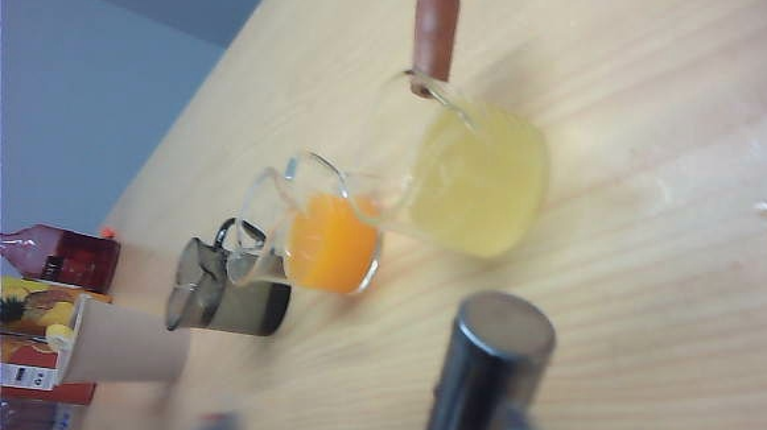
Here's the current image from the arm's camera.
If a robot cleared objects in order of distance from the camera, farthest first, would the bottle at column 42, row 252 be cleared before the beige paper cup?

Yes.

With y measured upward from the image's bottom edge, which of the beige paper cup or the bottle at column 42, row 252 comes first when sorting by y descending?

The bottle.

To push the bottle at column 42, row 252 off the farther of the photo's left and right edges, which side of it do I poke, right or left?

Left.

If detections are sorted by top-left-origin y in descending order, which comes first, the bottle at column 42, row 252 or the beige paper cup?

The beige paper cup.

